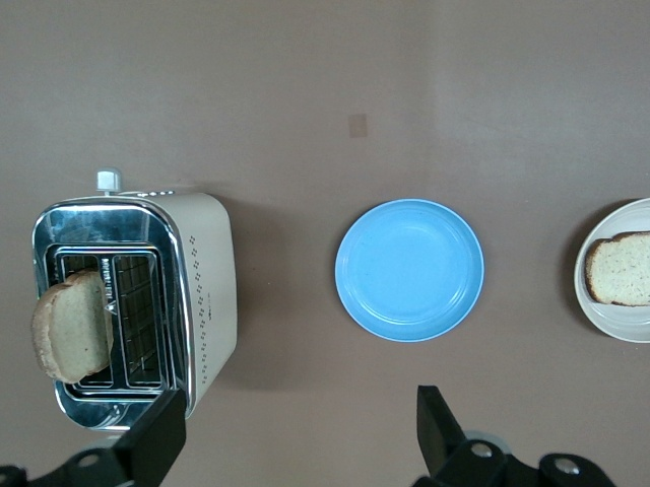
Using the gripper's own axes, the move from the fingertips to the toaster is 15.2 centimetres to the left, 4.5 centimetres up and 21.5 centimetres forward.
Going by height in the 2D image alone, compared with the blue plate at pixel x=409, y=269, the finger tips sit lower.
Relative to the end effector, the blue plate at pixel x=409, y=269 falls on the right.
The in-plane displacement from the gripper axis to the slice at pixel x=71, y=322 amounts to 23.6 centimetres to the left and 2.7 centimetres down.
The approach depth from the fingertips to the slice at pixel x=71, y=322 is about 20.7 centimetres.
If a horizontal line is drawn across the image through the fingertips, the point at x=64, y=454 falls below it.
